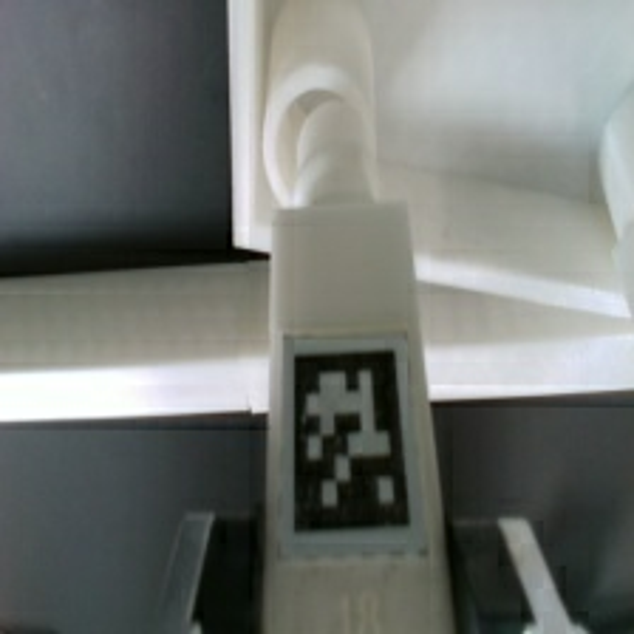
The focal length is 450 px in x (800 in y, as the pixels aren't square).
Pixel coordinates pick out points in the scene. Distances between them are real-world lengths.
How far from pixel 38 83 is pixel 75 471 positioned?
163mm

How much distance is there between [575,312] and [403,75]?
3.24 inches

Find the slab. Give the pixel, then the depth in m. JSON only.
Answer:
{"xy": [482, 142], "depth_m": 0.159}

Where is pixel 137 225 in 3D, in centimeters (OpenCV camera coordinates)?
(-7.6, -2.0, 18.4)

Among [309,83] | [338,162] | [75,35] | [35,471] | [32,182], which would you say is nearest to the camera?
[338,162]

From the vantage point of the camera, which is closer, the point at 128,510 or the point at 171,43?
the point at 171,43

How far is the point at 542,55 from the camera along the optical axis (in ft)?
0.47

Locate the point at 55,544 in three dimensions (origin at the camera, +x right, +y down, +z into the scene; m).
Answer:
(-0.191, 0.094, 0.322)

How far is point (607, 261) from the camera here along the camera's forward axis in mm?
158

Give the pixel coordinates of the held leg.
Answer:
(346, 397)

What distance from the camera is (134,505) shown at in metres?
0.29

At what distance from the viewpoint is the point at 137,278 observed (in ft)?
0.63

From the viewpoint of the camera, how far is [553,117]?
0.504ft

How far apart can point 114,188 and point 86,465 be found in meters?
0.14

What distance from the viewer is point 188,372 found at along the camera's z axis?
17.7 cm

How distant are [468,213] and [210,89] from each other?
94 millimetres

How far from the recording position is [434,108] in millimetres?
153

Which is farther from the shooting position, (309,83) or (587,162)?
(587,162)

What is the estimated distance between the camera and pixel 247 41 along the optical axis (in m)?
0.12
